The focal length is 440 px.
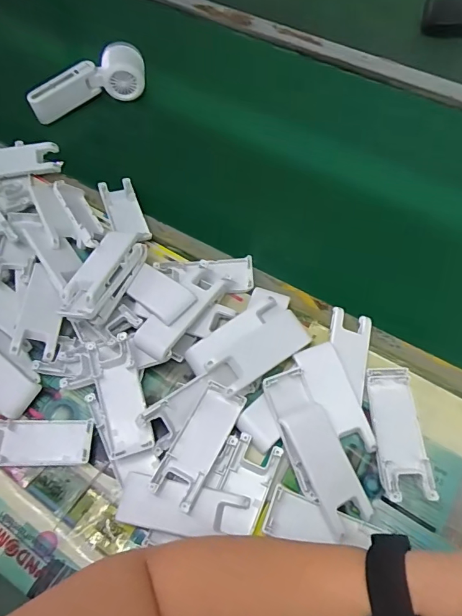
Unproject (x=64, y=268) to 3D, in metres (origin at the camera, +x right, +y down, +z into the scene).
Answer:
(-0.171, -0.040, 0.452)

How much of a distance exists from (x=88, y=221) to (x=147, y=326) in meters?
0.161

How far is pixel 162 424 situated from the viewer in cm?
38.9

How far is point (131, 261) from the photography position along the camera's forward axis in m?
0.453

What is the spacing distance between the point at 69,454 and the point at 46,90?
487mm

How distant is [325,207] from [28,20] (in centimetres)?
79.0

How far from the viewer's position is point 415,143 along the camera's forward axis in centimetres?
66.0

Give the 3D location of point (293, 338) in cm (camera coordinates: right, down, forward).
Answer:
(5.9, 2.9, 41.8)

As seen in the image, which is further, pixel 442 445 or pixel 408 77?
pixel 408 77

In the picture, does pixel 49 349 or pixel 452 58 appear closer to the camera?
pixel 49 349

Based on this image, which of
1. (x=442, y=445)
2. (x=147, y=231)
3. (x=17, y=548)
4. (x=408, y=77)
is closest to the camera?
(x=17, y=548)

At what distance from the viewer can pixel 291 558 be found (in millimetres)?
273

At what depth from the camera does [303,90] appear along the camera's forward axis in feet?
2.243

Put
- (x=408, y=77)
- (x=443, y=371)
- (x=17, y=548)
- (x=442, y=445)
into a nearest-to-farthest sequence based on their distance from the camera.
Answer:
(x=17, y=548) → (x=442, y=445) → (x=443, y=371) → (x=408, y=77)

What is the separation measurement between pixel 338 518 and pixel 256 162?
49.7cm

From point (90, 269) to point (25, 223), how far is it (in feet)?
0.389

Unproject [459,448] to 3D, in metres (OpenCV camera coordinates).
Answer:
(0.203, 0.125, 0.394)

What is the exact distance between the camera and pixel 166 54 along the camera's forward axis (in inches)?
28.34

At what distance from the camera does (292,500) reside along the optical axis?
36.8 cm

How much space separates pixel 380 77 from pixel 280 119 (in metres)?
0.167

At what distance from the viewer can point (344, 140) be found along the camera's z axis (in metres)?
0.675

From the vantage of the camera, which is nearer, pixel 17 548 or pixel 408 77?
pixel 17 548

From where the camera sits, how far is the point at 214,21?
734 millimetres
